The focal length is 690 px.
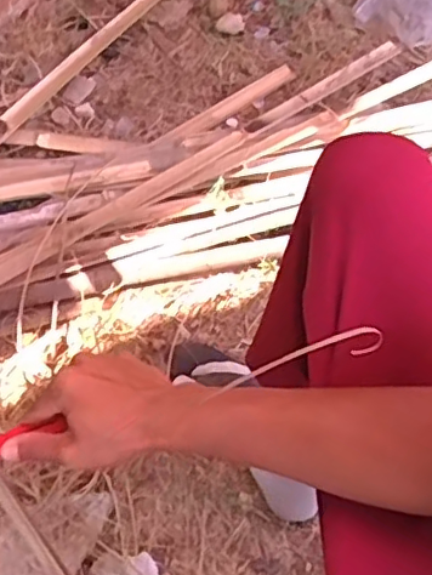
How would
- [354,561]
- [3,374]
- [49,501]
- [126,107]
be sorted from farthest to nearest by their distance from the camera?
[126,107]
[3,374]
[49,501]
[354,561]

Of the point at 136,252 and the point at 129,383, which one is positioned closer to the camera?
the point at 129,383

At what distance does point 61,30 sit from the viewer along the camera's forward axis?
3.822ft

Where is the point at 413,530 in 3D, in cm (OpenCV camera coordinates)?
(14.5, 17.8, 51.0)

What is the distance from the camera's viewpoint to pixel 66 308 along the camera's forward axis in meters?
0.932

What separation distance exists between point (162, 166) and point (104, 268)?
186 mm

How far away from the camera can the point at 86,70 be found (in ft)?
3.841

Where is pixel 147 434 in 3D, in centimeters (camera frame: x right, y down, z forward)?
(-5.0, 10.8, 51.5)

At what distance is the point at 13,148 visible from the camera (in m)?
1.053

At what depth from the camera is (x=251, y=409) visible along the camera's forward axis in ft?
1.626

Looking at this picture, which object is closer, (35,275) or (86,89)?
(35,275)

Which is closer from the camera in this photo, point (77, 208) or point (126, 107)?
point (77, 208)

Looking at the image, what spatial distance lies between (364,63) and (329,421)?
75.0 centimetres

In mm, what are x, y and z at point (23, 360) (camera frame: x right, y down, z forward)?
(-245, 93, 895)

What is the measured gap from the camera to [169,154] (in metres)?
1.031

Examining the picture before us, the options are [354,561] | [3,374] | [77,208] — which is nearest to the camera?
[354,561]

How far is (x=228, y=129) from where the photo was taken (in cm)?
108.6

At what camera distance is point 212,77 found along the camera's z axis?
115.0 cm

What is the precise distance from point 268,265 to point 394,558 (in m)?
0.521

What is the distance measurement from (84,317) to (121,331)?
0.054m

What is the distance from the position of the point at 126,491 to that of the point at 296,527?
20.8 centimetres

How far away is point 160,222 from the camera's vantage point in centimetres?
100.1

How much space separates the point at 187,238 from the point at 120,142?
197 millimetres
